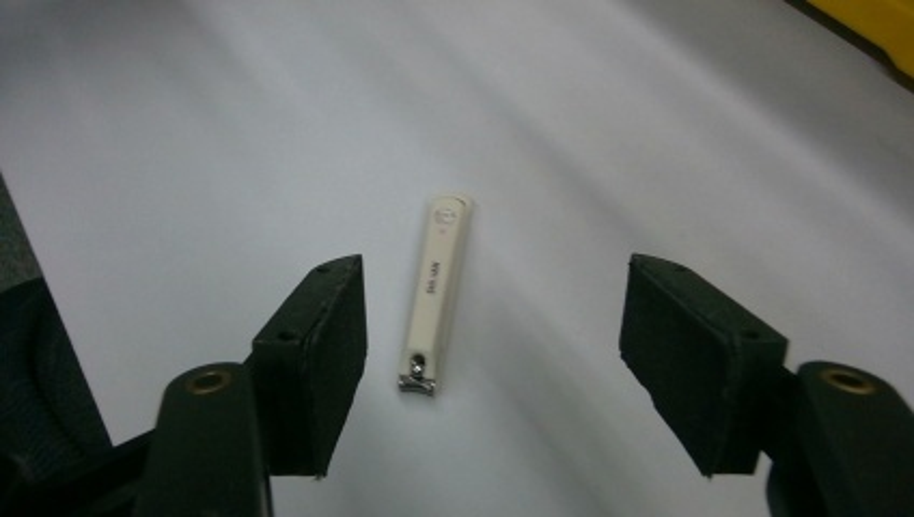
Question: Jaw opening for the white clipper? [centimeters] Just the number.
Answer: 1.3

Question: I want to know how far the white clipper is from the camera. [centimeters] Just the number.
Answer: 17.0

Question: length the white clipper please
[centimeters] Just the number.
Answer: 7.0

